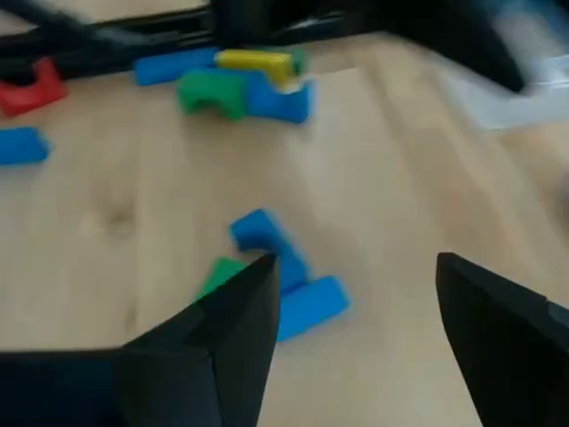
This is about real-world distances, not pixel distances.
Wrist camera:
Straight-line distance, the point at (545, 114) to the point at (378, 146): 0.172 m.
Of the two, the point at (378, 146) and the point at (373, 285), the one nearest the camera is the point at (373, 285).
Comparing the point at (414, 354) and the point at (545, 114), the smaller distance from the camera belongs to the point at (414, 354).
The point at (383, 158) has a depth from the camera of 0.341 m.
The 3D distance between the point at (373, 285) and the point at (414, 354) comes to 0.054 m.
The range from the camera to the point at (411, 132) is 0.355 m.
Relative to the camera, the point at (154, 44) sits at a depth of 0.419 m.
